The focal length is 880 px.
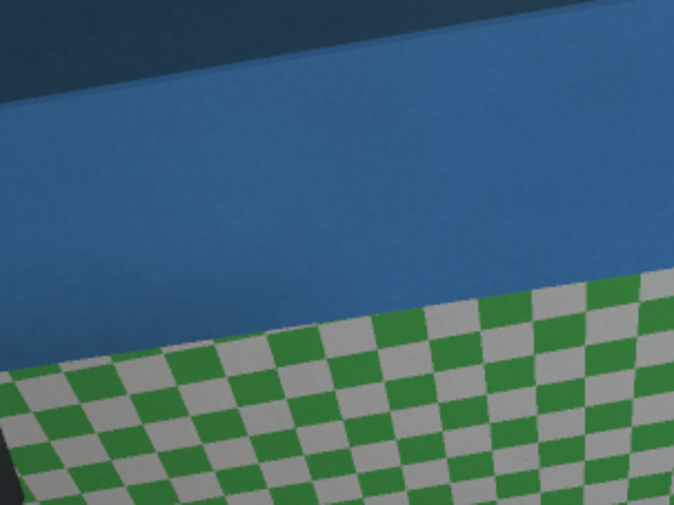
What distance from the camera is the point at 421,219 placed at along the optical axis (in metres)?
0.121

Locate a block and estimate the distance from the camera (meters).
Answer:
(270, 119), 0.106 meters

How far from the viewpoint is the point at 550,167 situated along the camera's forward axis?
11.7cm

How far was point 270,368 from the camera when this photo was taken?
0.690ft

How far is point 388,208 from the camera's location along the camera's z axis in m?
0.119

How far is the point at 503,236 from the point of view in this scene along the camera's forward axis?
0.410 ft
